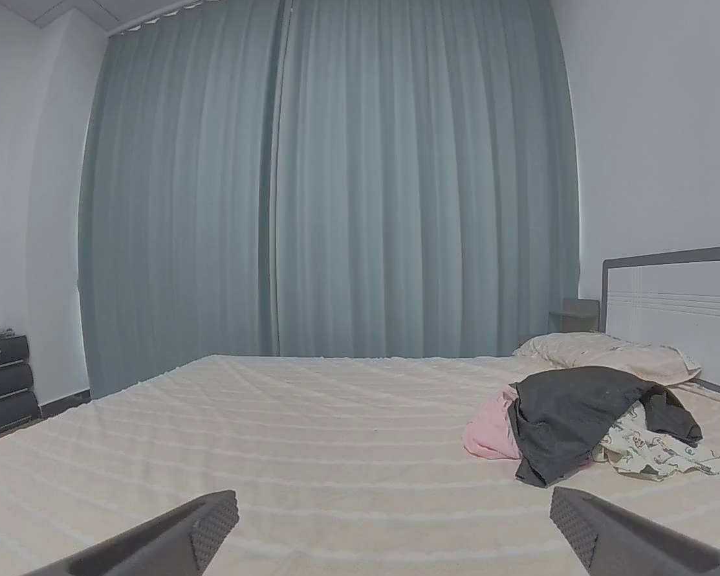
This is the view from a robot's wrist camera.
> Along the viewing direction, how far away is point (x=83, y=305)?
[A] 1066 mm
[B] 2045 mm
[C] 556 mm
B
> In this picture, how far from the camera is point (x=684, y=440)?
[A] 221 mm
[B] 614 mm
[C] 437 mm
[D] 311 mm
C
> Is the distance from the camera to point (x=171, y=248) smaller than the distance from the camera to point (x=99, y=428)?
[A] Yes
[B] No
B
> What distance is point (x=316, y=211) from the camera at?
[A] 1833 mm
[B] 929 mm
A
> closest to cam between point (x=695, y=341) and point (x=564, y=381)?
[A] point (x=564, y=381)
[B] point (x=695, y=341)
A
